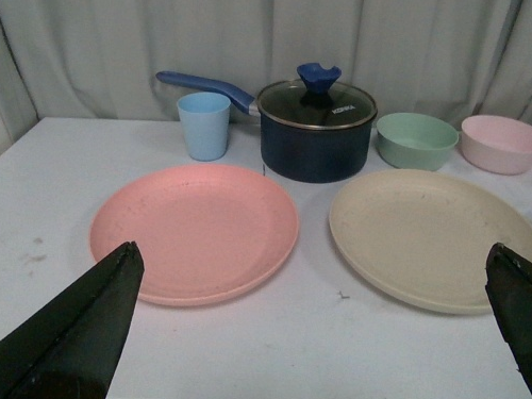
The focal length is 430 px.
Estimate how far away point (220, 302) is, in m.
0.409
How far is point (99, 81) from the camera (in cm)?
68.9
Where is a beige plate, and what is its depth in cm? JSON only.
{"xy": [435, 235], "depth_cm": 48.4}
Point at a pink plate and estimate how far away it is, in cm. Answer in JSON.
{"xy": [194, 231], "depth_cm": 49.2}
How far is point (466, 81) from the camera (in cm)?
67.0
